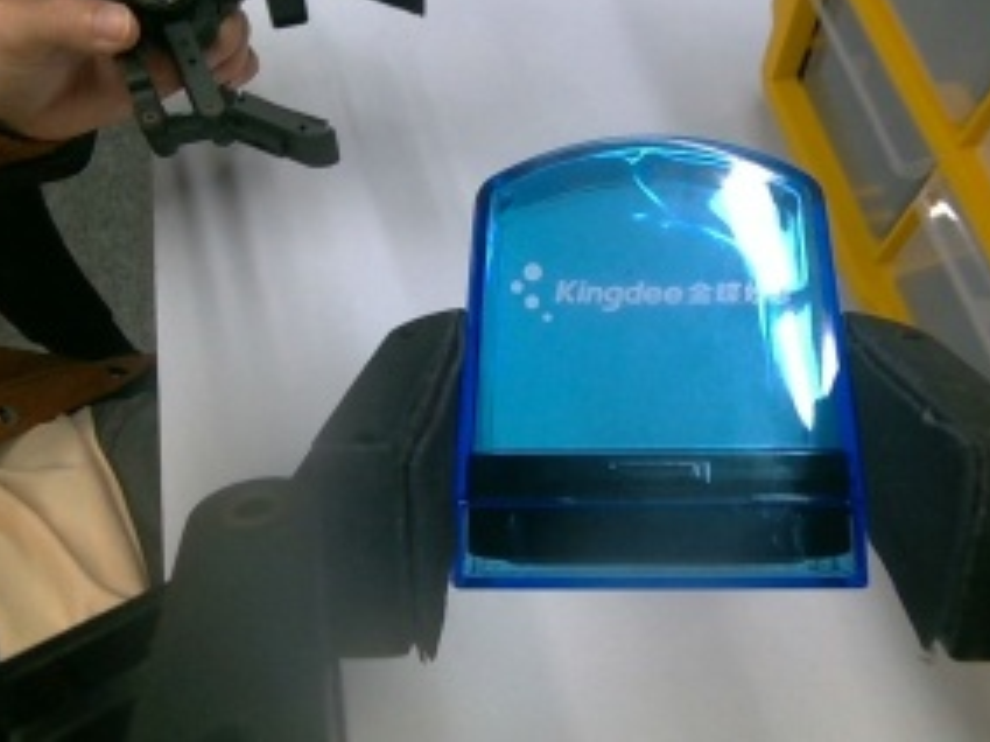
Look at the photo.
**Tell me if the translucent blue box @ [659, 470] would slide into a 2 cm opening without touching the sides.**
No

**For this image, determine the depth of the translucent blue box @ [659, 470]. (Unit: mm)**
It's 84 mm away.

